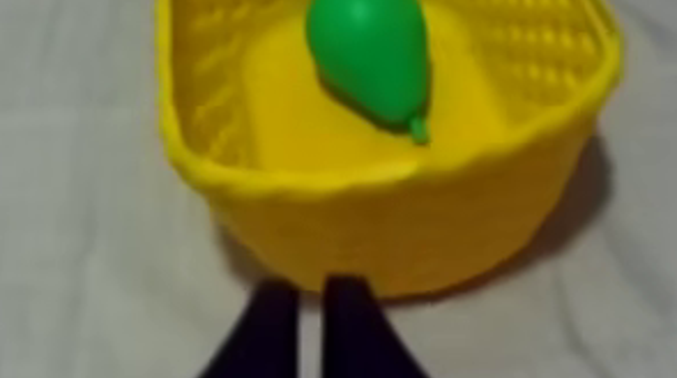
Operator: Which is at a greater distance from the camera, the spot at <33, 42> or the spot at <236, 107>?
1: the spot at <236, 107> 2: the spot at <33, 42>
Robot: 2: the spot at <33, 42>
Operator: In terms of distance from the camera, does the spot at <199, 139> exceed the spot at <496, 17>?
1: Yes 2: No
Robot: 2: No
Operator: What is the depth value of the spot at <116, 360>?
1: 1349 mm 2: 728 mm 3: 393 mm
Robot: 3: 393 mm
